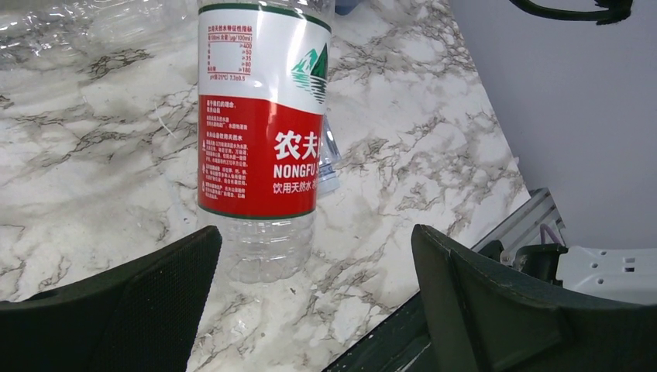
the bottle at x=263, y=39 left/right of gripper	left
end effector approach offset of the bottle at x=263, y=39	57 mm
